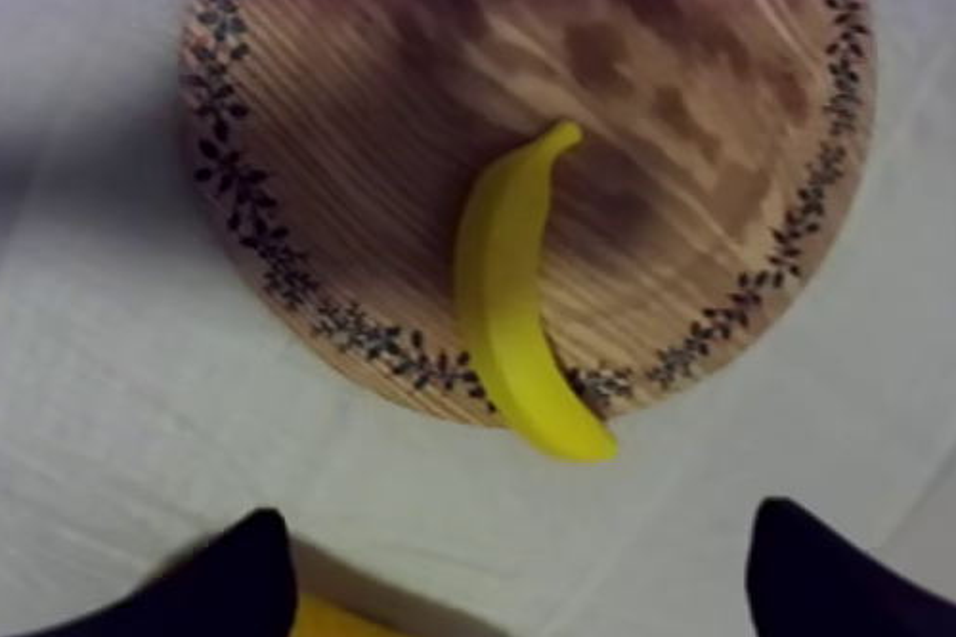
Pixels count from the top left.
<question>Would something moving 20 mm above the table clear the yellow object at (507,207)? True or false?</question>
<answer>false</answer>
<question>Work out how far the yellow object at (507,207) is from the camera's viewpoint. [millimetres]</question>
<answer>271</answer>
